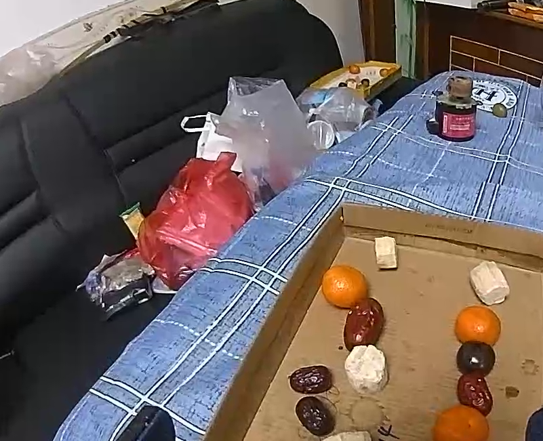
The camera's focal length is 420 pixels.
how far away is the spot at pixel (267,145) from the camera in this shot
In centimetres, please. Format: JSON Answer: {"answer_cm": 84.7}
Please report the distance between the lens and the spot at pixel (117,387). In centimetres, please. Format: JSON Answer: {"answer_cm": 28.7}
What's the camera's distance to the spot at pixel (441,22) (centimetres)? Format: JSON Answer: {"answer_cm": 118.4}
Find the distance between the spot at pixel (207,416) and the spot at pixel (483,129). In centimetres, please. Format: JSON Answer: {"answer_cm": 53.2}
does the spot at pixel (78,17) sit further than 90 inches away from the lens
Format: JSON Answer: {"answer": false}
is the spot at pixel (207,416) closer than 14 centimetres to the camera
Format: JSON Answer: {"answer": false}
